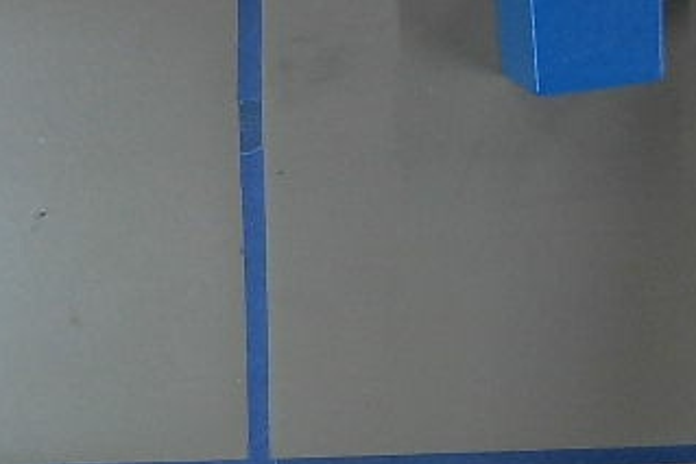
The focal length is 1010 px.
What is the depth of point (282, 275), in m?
0.454
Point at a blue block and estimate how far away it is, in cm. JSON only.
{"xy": [583, 18], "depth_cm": 37.4}
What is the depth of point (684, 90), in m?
0.432
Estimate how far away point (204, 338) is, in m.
0.463
